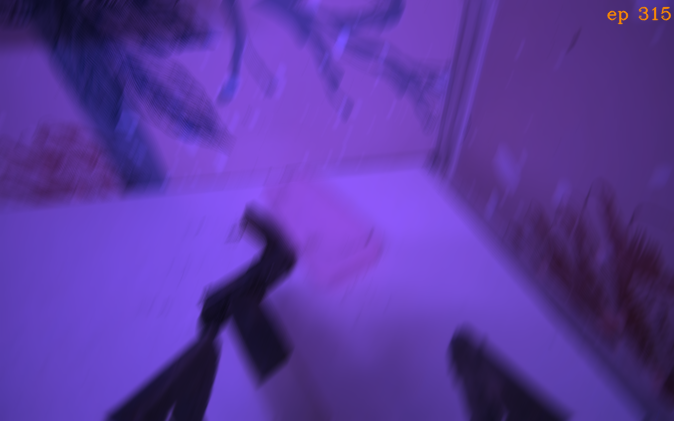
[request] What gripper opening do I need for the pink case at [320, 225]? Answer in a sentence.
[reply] The real-world width of the pink case at [320, 225] is close to 89 mm.
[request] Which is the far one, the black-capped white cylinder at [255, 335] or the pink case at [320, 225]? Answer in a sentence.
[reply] Of the black-capped white cylinder at [255, 335] and the pink case at [320, 225], the more distant from the viewpoint is the pink case.
